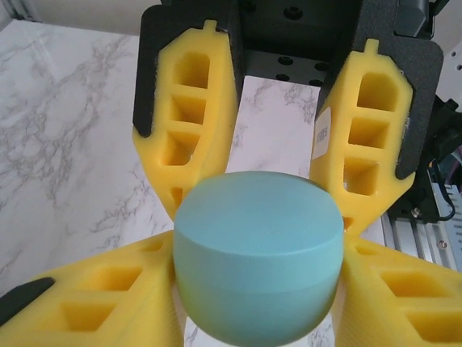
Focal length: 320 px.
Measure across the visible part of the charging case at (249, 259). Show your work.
Real size ≈ 3.6 cm
Edges: (174, 259), (342, 259)
Apparent size = 342 - 174 = 168 px
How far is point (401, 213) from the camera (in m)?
0.43
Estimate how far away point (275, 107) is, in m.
0.55
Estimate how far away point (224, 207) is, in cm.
7.3
